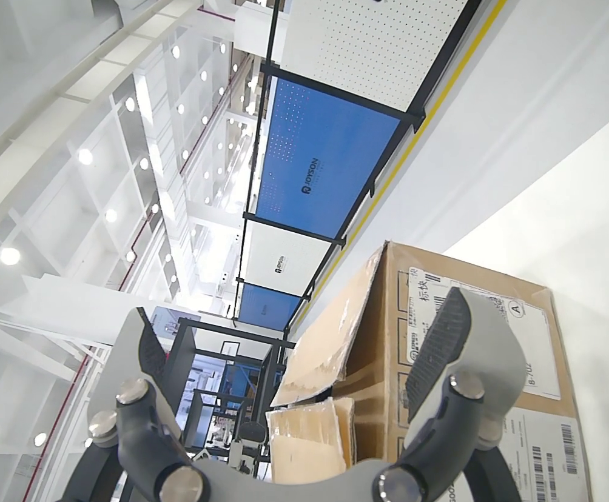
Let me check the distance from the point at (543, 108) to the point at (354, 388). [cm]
138.4 cm
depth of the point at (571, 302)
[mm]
228 mm
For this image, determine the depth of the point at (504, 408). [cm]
7.4 cm
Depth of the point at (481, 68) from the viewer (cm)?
158.7 cm
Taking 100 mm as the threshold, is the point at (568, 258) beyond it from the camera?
yes
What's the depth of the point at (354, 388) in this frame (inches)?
8.7 in
